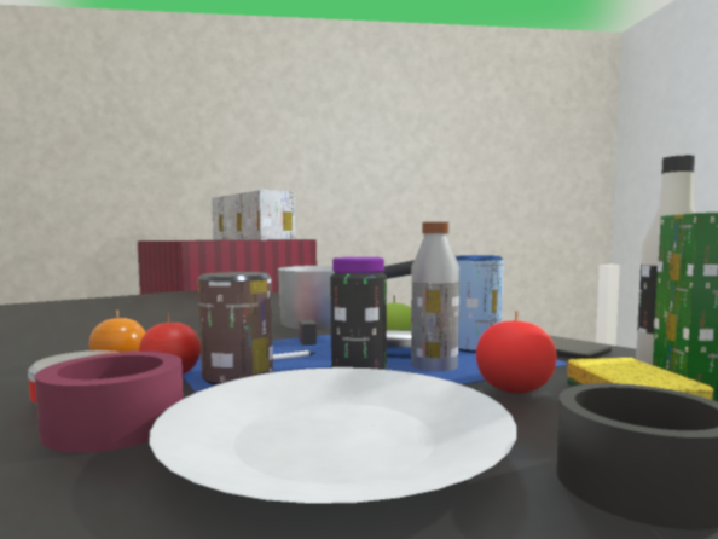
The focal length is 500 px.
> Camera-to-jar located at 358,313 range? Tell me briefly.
512mm or so.
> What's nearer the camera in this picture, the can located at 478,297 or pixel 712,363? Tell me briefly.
Pixel 712,363 is in front.
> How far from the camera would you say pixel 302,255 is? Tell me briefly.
It's about 1834mm away.
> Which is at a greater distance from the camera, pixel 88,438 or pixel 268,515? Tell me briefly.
That would be pixel 88,438.
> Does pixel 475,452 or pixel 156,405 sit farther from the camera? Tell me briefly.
Pixel 156,405, it's more distant.
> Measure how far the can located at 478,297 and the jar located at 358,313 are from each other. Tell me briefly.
Approximately 188mm.
